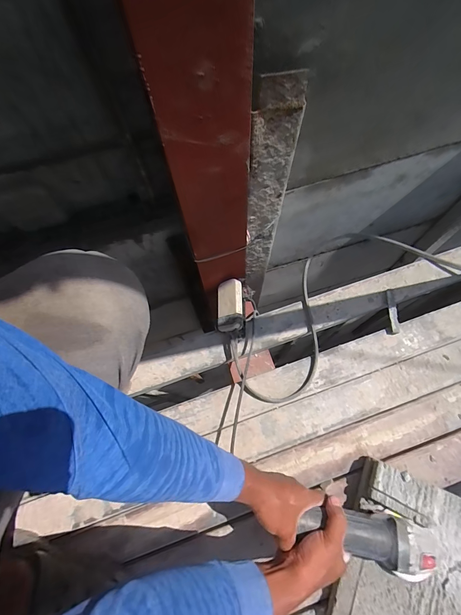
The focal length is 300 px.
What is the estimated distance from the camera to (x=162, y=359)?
66.4 cm

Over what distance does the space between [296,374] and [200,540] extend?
36.2 centimetres

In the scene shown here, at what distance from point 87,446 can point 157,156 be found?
1.448 ft

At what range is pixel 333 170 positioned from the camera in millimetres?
605

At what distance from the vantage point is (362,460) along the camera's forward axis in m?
0.58

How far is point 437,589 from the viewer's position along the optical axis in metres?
0.49

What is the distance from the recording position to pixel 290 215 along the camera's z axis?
27.56 inches

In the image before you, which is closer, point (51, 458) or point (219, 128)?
point (51, 458)

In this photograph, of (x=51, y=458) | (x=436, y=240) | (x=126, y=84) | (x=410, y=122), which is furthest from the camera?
(x=436, y=240)

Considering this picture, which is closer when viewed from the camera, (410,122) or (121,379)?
(121,379)

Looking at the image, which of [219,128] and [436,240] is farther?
[436,240]

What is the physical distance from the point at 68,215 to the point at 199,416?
19.22 inches

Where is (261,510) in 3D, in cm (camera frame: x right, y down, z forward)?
(4.4, 28.3, 41.4)

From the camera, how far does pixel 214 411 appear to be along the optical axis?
0.62m

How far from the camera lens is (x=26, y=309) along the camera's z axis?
0.860ft

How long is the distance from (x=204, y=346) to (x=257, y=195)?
337mm

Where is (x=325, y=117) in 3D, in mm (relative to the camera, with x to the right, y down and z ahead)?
(151, -302, 472)

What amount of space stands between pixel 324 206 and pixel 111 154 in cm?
47.6

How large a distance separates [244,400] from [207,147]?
18.59 inches

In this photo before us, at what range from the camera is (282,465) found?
0.58m

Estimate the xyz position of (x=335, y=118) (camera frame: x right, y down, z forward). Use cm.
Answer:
(17.0, -30.5, 48.1)

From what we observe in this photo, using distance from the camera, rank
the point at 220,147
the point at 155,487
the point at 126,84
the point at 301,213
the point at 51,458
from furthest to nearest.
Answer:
the point at 301,213, the point at 126,84, the point at 220,147, the point at 155,487, the point at 51,458

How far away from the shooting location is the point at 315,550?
41.2 cm
